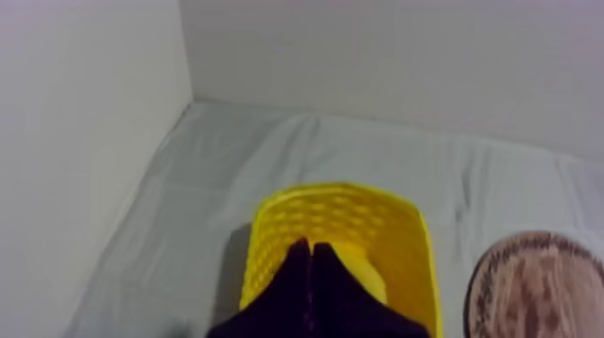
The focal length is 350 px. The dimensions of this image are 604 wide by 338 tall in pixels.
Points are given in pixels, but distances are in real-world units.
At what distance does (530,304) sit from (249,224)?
1.421ft

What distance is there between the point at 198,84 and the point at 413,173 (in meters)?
0.478

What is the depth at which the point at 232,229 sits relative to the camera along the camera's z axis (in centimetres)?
49.8

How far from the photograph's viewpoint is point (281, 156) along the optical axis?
0.600 metres

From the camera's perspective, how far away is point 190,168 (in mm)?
586

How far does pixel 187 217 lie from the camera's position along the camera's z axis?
51.3cm

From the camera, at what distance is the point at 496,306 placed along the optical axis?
1.283 feet

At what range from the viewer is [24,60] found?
27.6 cm

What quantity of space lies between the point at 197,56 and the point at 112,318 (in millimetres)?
521

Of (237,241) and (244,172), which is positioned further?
(244,172)

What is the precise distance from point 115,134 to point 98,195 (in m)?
0.098

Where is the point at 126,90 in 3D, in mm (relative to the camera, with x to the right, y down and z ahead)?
(-276, -129, 488)

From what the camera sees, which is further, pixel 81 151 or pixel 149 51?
pixel 149 51

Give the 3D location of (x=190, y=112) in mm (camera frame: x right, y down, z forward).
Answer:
(-231, -124, 696)

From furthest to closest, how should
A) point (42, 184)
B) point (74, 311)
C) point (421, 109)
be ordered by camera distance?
point (421, 109), point (74, 311), point (42, 184)

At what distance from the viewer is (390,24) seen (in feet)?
1.814

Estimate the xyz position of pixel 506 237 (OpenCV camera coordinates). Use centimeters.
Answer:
(32.3, 10.3, 47.3)

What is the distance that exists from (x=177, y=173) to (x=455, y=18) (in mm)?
553

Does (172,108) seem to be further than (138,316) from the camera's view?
Yes

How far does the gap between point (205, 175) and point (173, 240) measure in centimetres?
13.3

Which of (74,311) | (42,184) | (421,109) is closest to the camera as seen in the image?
(42,184)

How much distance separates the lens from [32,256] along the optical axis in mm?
321

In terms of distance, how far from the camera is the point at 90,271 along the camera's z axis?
0.436m
